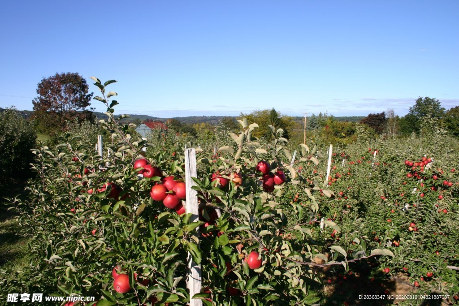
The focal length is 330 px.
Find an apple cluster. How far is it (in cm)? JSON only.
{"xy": [270, 176], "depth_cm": 169.2}
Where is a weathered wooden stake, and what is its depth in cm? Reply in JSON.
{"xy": [329, 160], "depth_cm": 454.2}
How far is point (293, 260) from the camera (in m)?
1.60
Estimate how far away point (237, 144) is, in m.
1.62
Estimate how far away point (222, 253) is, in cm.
154.6
